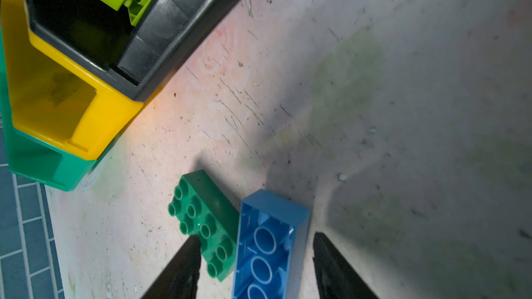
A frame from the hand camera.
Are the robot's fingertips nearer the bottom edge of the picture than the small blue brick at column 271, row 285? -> no
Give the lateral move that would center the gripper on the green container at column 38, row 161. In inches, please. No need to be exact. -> 11 inches to the left
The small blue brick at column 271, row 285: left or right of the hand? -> right
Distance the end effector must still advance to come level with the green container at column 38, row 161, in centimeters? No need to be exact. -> 16 centimeters
